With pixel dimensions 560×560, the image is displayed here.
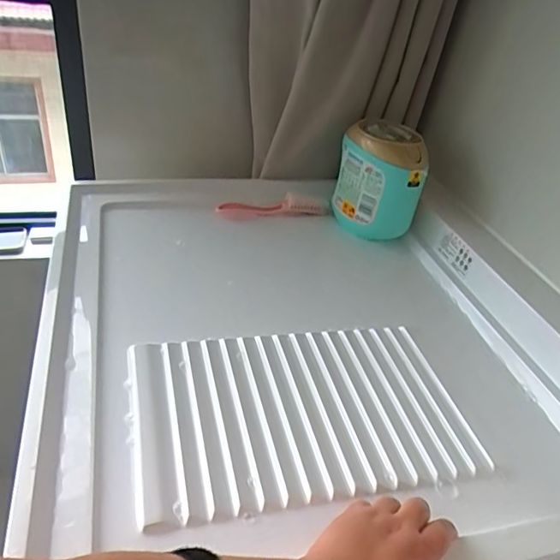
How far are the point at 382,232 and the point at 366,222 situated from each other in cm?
3.9

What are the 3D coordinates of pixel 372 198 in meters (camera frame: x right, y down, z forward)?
(0.144, -0.126, 0.789)

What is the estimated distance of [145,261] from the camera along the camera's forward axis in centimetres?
90.5

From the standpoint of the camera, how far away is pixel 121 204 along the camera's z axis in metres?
0.837

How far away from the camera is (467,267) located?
29.21 inches

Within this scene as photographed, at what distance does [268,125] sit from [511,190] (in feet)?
1.744

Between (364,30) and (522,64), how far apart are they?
0.333m

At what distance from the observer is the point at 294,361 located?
627 mm

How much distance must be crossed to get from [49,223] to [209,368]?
2.219ft

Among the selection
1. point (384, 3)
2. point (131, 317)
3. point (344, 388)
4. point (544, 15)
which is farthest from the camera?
point (131, 317)

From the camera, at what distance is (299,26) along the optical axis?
83.7cm

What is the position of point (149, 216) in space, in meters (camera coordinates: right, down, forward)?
(-0.220, -0.107, 0.858)

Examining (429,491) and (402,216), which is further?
(402,216)

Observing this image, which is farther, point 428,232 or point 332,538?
point 428,232

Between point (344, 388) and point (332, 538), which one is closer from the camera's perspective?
point (332, 538)

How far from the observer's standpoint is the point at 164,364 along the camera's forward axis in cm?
58.3

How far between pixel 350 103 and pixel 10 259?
716 mm

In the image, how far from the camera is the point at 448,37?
83.4 cm

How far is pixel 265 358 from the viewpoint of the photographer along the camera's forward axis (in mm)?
622

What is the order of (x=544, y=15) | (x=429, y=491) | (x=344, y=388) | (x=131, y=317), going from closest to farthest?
(x=429, y=491) < (x=344, y=388) < (x=544, y=15) < (x=131, y=317)

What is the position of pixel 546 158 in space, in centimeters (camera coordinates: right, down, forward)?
(56.0, -25.5, 107.2)

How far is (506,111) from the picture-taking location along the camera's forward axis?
96.6cm

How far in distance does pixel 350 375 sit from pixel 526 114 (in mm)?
680
